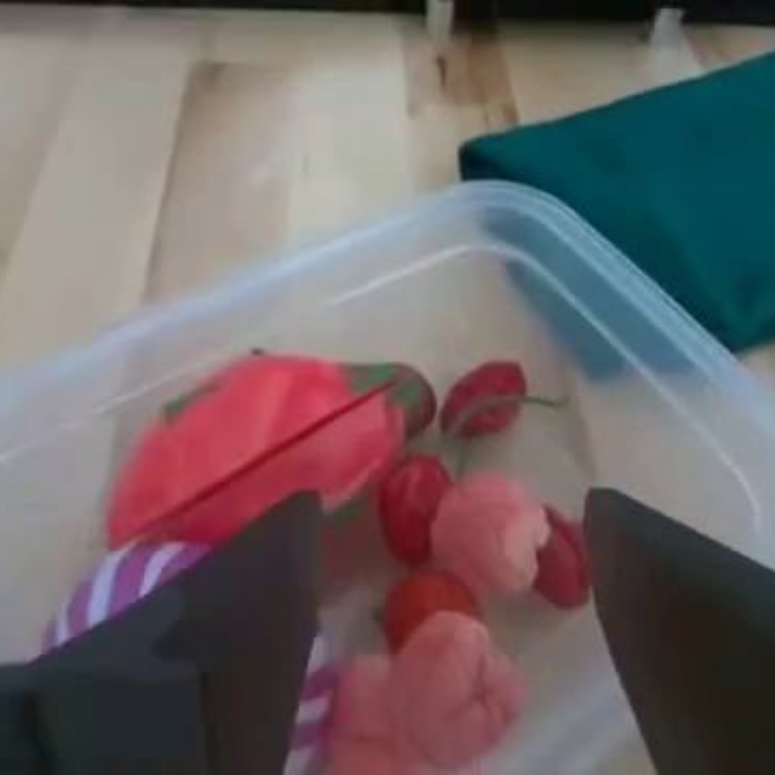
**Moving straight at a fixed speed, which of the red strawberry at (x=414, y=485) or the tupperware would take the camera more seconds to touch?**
the tupperware

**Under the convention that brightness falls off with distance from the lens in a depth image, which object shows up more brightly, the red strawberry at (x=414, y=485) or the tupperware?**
the red strawberry

